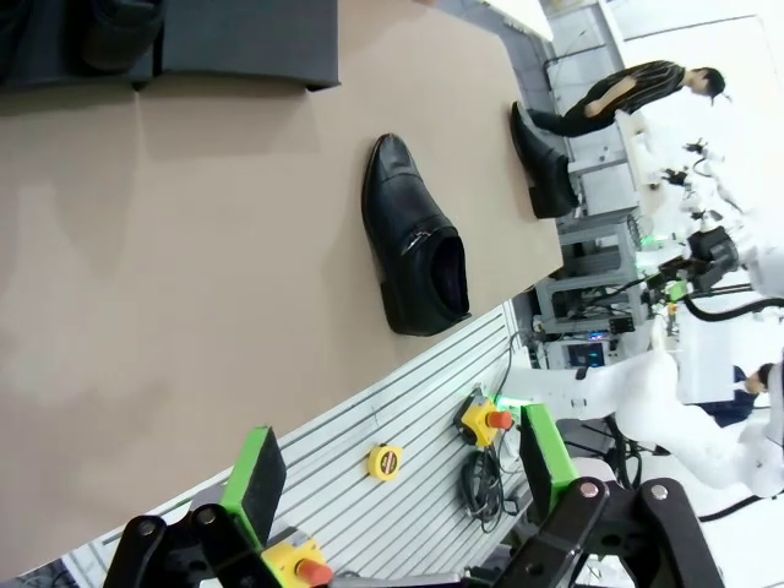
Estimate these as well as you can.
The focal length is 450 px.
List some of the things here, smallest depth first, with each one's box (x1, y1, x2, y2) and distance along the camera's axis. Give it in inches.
black leather shoe: [82, 0, 168, 72]; 8.8 in
black leather shoe: [361, 134, 470, 336]; 20.4 in
yellow tape measure: [368, 445, 403, 481]; 28.0 in
red emergency stop button: [485, 412, 513, 430]; 33.5 in
black leather shoe: [510, 102, 578, 218]; 35.7 in

